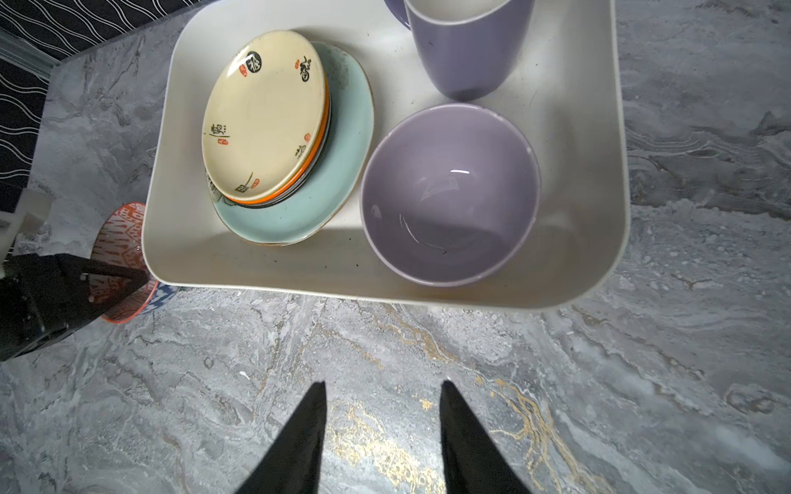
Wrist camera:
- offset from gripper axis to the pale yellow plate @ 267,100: 0.109 m left, 0.080 m up
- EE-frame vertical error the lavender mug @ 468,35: 0.117 m up
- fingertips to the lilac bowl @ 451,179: 0.180 m
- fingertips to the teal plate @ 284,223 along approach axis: 0.183 m
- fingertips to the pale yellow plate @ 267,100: 0.276 m
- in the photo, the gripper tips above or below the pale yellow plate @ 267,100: below
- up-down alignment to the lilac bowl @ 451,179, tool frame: 0.026 m up
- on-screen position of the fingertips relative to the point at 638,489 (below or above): above
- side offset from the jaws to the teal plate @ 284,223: 0.090 m left
